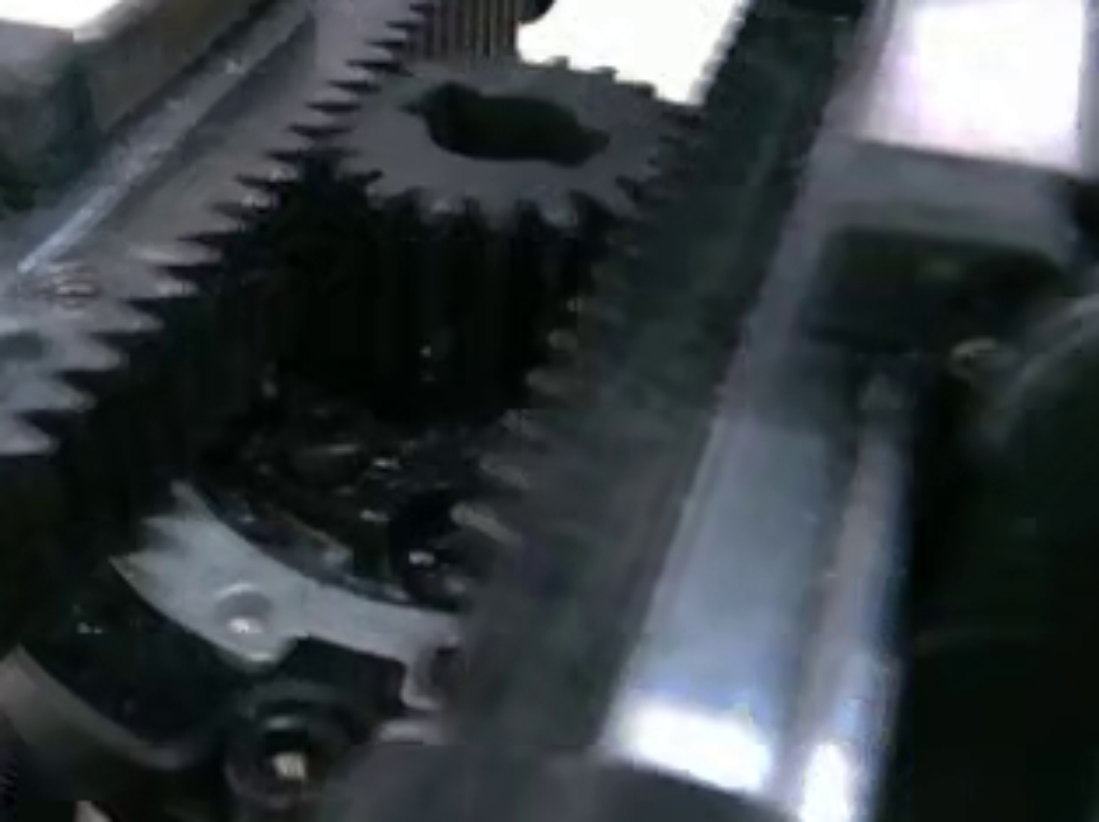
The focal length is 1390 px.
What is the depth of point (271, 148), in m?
0.067
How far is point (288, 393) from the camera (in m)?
0.073
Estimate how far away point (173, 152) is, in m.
0.067
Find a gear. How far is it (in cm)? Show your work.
Pixel: (481, 183)
Edges: (373, 408), (536, 67)
Span in the image = √((536 - 373)² + (408 - 67)²) = 378 px
Real span ≈ 2.0 cm
Depth = focal length × real span / span in the image = 1390 × 2.0 / 378 = 7.4 cm
